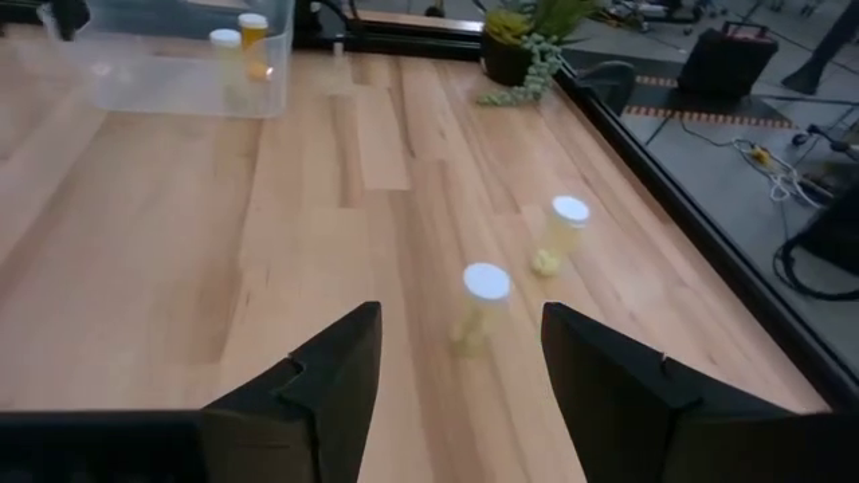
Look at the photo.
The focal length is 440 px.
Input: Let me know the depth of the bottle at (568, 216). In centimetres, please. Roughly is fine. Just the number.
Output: 30
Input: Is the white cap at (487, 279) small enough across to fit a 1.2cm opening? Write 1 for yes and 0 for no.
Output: 0
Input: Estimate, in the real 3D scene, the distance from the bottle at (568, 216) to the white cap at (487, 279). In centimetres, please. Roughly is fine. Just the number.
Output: 9
